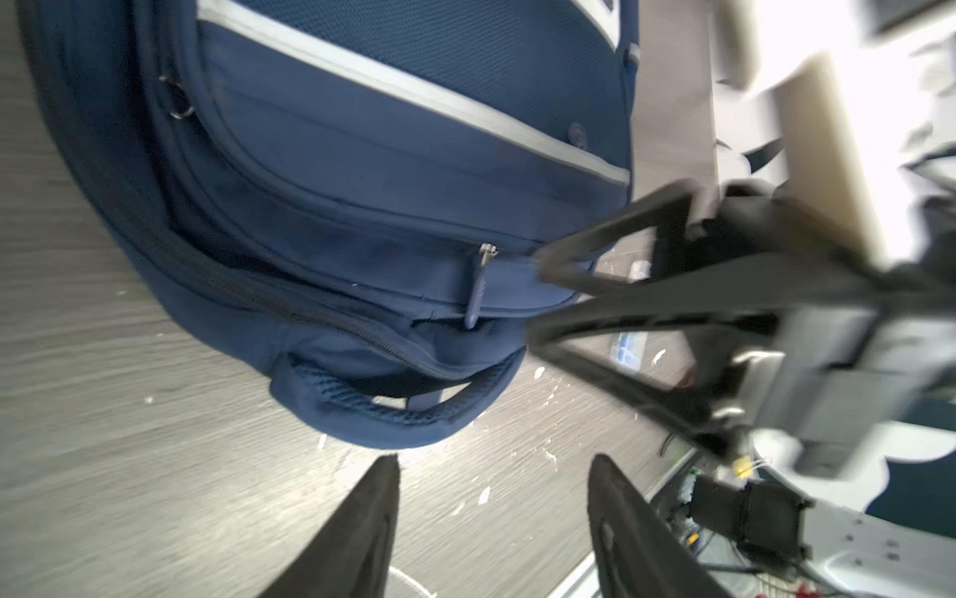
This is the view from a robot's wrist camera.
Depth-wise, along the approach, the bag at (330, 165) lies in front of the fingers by 81 mm.
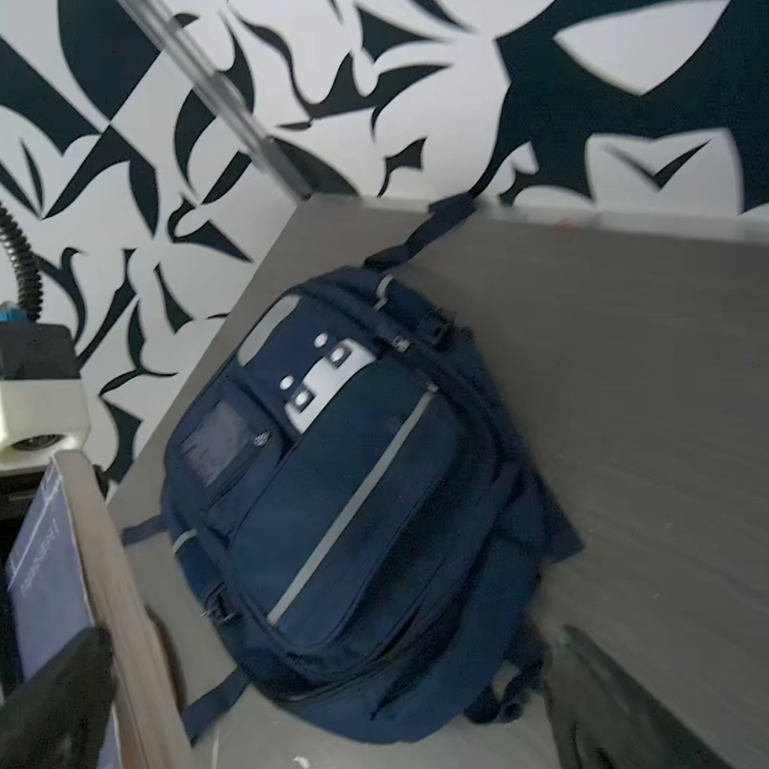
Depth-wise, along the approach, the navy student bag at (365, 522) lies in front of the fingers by 253 mm.
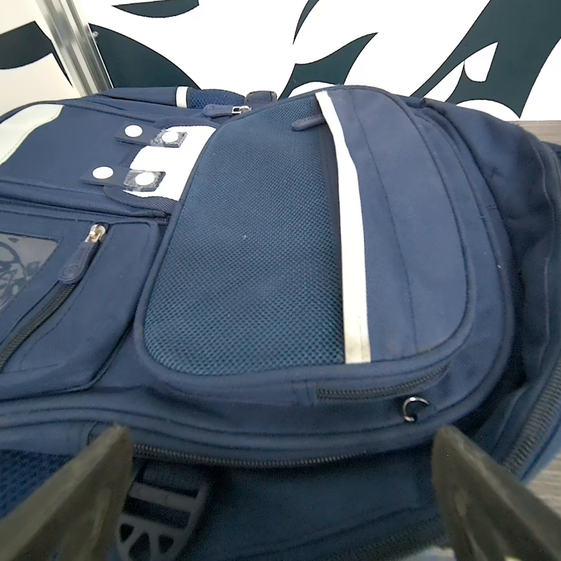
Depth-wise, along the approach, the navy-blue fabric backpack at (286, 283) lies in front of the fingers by 70 mm.
